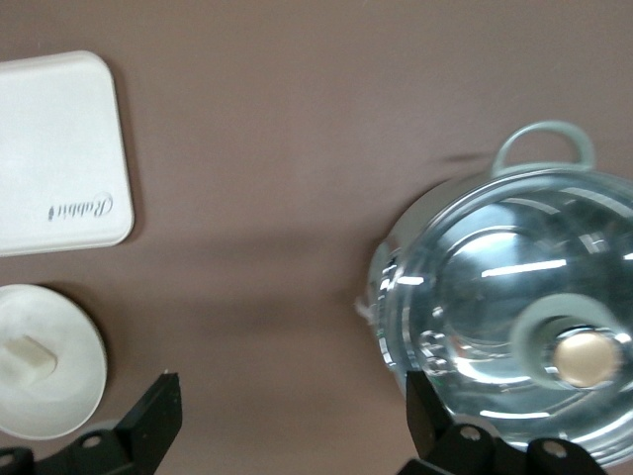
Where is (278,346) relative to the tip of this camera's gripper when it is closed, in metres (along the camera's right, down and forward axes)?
(-0.037, 0.069, 0.292)

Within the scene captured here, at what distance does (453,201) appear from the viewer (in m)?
0.292

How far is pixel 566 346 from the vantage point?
243 millimetres

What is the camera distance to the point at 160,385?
136 millimetres

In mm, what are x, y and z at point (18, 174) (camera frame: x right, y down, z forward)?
(-364, -78, 460)

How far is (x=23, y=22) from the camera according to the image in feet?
1.437

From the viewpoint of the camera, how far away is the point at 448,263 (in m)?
0.384

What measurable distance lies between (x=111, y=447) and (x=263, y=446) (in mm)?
426

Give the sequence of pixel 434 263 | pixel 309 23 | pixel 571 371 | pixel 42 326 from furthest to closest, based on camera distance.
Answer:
pixel 42 326
pixel 309 23
pixel 434 263
pixel 571 371

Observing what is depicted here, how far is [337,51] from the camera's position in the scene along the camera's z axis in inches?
16.05

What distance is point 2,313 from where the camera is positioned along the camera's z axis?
1.581 feet

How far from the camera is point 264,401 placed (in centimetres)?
46.7

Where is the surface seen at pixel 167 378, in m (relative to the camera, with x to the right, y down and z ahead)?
(-0.056, 0.052, 0.141)

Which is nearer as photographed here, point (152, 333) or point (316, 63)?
point (316, 63)

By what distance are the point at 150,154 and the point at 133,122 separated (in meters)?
0.042

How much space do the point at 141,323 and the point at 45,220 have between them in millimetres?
171

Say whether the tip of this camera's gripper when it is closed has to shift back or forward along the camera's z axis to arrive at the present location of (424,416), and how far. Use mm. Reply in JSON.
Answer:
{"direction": "back", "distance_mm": 44}

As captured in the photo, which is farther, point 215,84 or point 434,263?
point 215,84

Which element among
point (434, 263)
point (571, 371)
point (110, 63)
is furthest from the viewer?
point (110, 63)

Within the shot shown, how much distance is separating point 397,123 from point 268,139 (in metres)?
0.142

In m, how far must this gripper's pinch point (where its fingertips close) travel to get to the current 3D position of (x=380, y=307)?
0.175

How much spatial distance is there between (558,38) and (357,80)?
20.6cm

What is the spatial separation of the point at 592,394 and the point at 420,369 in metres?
0.165

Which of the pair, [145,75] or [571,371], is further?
[145,75]

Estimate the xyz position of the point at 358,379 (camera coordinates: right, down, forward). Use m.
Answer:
(0.047, 0.166, 0.451)

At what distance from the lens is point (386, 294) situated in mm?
324

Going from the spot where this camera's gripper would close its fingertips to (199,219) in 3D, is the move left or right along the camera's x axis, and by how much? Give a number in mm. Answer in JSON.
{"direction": "left", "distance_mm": 129}
